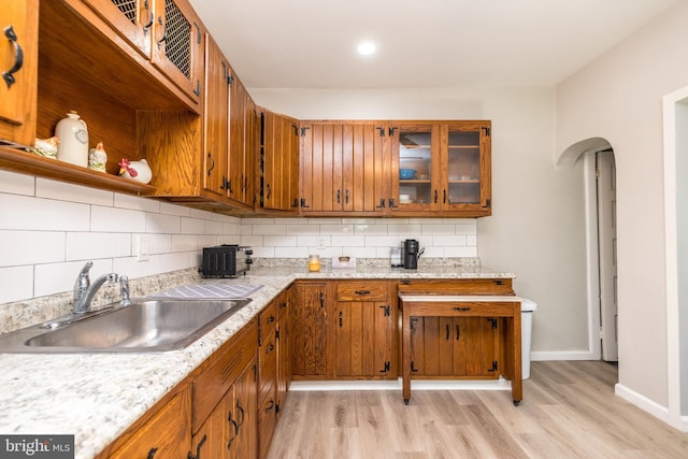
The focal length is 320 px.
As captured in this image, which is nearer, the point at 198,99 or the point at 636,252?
the point at 198,99

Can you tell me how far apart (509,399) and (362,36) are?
9.48 feet

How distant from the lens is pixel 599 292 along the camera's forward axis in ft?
10.2

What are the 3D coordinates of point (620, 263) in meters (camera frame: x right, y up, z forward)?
(2.09, -0.26, 2.38)

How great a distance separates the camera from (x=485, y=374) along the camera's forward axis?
2486mm

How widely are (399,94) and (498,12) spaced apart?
1.18 metres

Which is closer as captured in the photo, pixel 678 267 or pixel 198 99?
pixel 198 99

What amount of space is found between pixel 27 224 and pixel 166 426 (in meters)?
0.88

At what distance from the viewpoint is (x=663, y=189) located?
204cm

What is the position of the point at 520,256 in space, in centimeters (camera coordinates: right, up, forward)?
(174, -26, 311)

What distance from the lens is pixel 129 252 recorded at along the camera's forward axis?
1.56 metres

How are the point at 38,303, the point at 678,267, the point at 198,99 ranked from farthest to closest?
the point at 678,267 → the point at 198,99 → the point at 38,303

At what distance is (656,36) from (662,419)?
2520 mm

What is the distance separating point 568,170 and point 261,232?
3098 millimetres

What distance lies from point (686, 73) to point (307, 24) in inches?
94.4

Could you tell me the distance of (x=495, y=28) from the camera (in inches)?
87.6

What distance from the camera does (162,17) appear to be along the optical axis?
1.24 metres

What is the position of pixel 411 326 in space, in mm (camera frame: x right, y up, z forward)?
(542, -780, 2541)

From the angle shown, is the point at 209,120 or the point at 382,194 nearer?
the point at 209,120

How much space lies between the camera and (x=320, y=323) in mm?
2500

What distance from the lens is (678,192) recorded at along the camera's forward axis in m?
1.96

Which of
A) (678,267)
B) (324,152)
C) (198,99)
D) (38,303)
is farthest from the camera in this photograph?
(324,152)

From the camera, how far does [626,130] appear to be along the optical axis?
2.32 meters
